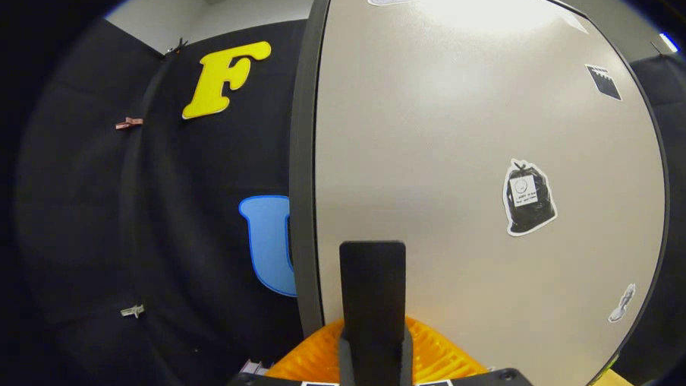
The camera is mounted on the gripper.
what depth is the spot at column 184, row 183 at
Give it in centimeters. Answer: 63.5 centimeters.
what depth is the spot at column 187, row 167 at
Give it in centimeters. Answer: 64.3 centimeters.
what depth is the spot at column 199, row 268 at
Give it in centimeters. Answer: 60.0 centimeters.
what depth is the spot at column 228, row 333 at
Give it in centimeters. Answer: 57.9 centimeters.
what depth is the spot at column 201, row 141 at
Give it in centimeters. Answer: 65.3 centimeters.
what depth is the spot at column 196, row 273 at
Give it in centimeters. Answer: 59.7 centimeters.
